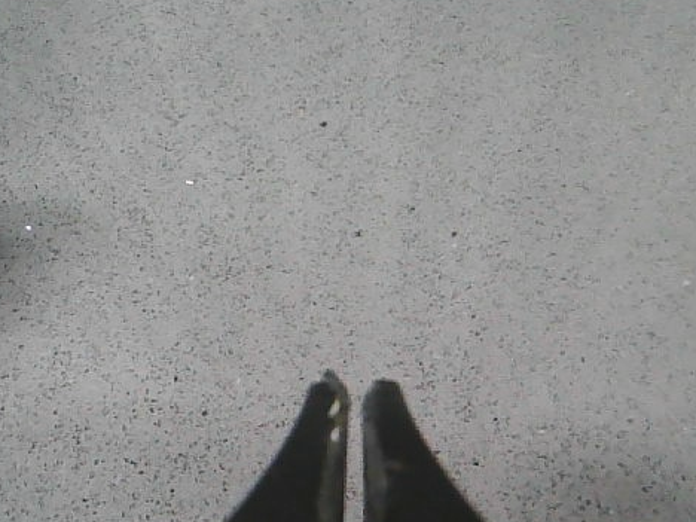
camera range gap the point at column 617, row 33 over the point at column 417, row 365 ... 11 cm
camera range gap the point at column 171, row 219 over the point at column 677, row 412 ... 7 cm
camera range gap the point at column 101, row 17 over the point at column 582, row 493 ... 18 cm
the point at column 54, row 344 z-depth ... 43 cm
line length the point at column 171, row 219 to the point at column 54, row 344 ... 10 cm
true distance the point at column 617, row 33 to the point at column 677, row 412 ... 28 cm
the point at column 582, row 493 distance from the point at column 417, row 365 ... 11 cm
